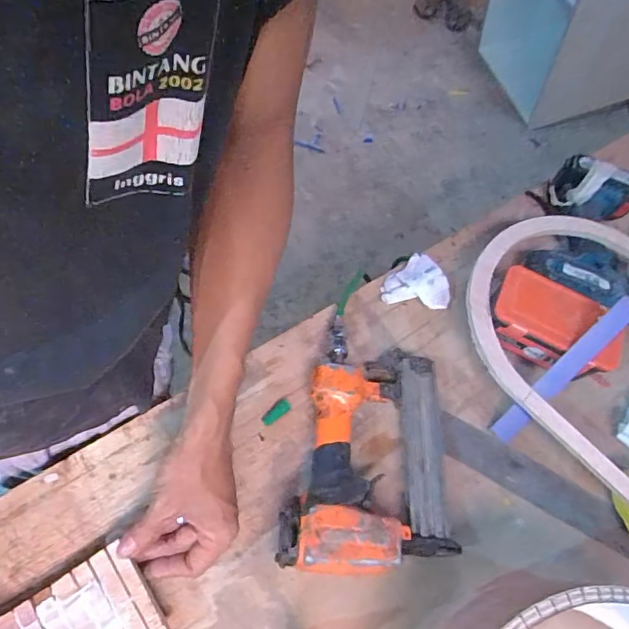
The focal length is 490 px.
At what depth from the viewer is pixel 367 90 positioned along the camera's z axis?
1815 millimetres

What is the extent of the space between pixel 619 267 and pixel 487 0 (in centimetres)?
180.6

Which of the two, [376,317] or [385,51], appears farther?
[385,51]

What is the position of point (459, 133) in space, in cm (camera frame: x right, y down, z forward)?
(52.4, -65.3, 179.7)

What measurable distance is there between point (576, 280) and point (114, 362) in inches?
21.05

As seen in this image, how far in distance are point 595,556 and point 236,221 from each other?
0.469 meters

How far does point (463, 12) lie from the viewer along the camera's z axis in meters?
2.031

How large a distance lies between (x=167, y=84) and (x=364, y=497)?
38.1 centimetres

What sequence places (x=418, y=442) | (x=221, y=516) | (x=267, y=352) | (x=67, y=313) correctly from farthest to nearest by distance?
1. (x=267, y=352)
2. (x=418, y=442)
3. (x=221, y=516)
4. (x=67, y=313)

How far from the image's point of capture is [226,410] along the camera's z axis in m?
0.415

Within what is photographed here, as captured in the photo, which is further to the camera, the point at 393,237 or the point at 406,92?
the point at 406,92

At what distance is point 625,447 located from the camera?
0.545 m

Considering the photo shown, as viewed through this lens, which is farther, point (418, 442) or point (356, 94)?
point (356, 94)

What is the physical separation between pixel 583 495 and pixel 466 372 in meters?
0.168

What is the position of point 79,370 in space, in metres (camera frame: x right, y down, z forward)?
(-0.176, 0.042, 0.366)

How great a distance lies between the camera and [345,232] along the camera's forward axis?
152.9 cm

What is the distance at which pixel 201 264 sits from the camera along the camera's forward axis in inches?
16.31

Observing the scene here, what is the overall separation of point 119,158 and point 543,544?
0.505 metres

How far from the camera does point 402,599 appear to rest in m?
0.445

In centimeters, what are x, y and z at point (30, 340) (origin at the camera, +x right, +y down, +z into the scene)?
(-18.9, 1.7, 32.7)

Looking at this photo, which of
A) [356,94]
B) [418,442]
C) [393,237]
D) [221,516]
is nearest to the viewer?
[221,516]

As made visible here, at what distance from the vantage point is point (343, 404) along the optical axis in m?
0.503

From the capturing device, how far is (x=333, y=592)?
45.1cm
